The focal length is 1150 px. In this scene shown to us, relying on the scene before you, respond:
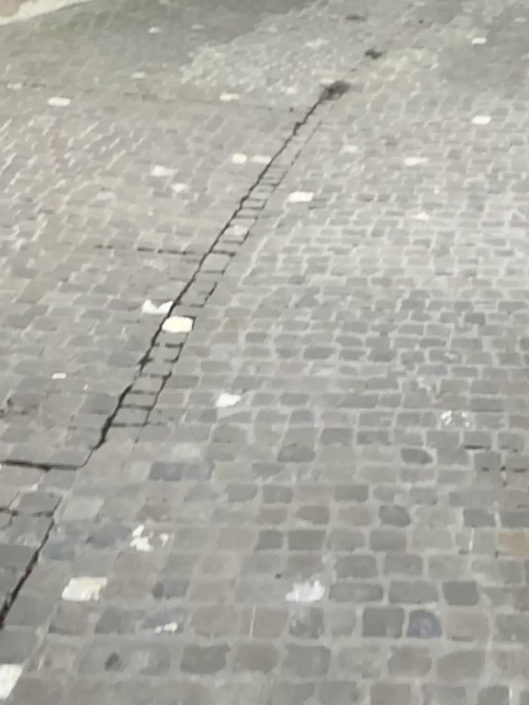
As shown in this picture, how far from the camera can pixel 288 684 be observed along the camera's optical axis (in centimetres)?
219

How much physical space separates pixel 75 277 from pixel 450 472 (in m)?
1.80

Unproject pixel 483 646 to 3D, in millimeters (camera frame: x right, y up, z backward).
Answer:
(434, -582, -2267)

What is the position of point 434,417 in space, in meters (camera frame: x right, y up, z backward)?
(0.47, -0.18, -3.19)

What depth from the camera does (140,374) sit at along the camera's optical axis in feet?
11.5

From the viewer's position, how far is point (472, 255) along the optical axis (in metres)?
4.29

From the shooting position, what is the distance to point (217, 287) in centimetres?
409

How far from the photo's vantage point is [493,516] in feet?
8.91

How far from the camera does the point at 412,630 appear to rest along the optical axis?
91.6 inches

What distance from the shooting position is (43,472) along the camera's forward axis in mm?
2985

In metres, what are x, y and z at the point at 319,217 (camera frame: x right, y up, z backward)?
(0.23, 0.55, -4.69)

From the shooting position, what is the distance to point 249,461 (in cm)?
302

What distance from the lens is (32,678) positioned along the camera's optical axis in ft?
7.34
